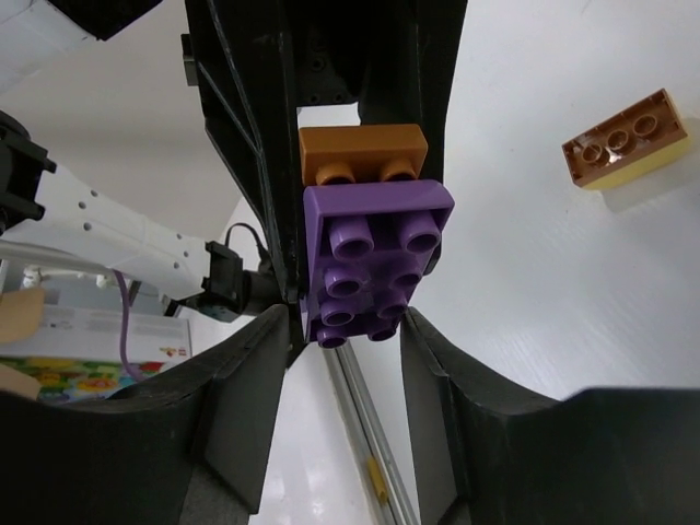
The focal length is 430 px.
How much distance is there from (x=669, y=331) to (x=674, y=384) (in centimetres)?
3.0

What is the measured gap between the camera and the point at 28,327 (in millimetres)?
694

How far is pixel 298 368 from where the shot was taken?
55.3cm

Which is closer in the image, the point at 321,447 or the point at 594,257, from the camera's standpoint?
the point at 594,257

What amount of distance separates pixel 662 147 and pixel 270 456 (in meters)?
0.54

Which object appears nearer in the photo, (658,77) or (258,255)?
(658,77)

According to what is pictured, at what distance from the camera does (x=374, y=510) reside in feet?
1.29

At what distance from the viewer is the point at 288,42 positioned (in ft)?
0.34

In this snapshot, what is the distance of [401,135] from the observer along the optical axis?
0.11 meters

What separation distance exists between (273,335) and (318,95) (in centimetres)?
9.3

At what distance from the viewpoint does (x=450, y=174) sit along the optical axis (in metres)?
0.42

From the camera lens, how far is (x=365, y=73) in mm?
154

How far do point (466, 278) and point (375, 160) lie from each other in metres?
0.28

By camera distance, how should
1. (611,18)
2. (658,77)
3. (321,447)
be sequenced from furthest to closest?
(321,447) → (611,18) → (658,77)

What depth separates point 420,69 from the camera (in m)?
0.11

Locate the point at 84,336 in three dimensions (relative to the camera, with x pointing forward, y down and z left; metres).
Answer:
(0.772, 0.140, 0.499)

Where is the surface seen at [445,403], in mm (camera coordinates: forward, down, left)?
(70, 23, -14)

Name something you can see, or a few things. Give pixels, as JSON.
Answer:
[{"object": "purple brick", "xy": [372, 257]}]
